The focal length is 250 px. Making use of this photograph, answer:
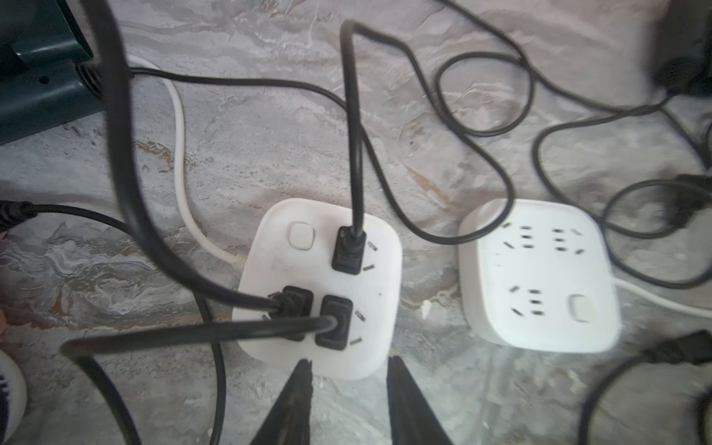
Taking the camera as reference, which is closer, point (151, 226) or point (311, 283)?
point (151, 226)

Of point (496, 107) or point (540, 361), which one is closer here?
point (540, 361)

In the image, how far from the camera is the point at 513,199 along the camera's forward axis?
0.567 ft

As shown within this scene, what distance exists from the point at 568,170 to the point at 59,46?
413 mm

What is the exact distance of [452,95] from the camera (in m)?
0.24

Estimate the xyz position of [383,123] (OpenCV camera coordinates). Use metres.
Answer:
(0.031, -0.088, 0.225)

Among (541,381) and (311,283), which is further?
(541,381)

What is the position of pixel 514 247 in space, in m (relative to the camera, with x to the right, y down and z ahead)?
(0.113, 0.013, 0.170)

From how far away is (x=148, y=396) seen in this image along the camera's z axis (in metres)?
0.15

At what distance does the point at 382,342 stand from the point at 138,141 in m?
0.23

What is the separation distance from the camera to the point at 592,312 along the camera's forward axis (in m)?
0.16

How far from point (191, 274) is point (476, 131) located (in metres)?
0.24

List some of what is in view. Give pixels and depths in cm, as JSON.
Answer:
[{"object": "rounded white plastic strip", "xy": [385, 293], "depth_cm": 15.4}]

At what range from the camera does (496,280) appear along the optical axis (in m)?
0.16

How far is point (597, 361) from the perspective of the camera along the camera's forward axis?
184mm

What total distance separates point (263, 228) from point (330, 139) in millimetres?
98

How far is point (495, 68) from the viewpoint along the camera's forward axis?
0.840 ft

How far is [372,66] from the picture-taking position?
241mm
